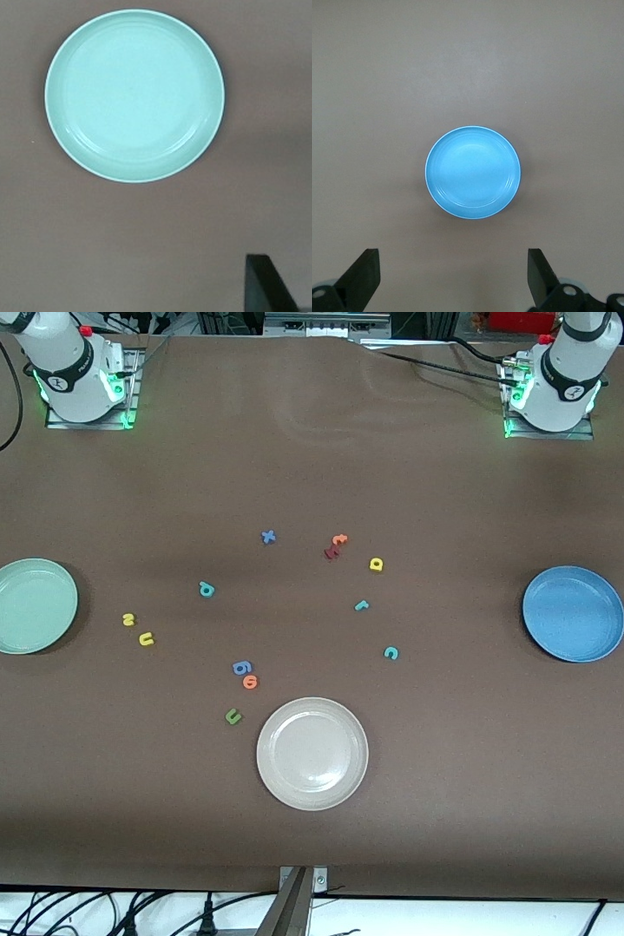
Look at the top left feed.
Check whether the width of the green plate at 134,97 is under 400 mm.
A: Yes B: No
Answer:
A
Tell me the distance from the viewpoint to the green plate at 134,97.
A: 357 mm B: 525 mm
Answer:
B
